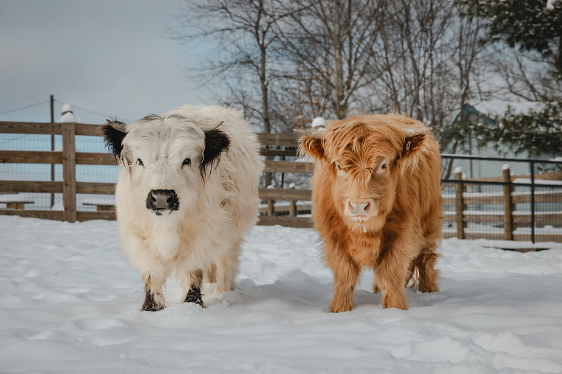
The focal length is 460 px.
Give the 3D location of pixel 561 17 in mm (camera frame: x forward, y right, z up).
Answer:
(10141, 6126, 3693)

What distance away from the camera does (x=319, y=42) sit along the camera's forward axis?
16094 millimetres

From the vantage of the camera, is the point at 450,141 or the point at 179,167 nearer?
the point at 179,167

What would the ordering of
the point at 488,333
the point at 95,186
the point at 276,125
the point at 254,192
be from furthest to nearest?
the point at 276,125, the point at 95,186, the point at 254,192, the point at 488,333

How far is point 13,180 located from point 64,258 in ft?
15.2

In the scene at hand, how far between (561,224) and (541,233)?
52 centimetres

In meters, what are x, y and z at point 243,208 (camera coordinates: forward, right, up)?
(4.29, -0.35, -0.20)

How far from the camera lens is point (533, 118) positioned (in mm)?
11242

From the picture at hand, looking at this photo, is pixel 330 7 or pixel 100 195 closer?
pixel 100 195

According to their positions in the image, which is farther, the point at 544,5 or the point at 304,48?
the point at 304,48

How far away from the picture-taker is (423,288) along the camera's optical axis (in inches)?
167

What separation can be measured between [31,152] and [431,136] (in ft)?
26.6

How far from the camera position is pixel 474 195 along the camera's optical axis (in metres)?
11.4

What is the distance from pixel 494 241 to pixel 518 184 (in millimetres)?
1220

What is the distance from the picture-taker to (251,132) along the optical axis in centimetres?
517

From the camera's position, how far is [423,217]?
3.95 meters

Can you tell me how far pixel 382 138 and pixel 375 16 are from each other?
47.8ft

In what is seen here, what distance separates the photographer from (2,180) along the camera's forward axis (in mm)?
9406

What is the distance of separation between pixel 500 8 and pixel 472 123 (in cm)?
293

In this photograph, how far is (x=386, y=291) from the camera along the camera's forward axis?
11.1 feet

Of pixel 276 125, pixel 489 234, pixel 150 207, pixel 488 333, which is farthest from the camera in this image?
pixel 276 125

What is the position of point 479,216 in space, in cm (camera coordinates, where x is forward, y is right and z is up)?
(1201, 512, -76)

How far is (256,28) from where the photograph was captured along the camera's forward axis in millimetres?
17109
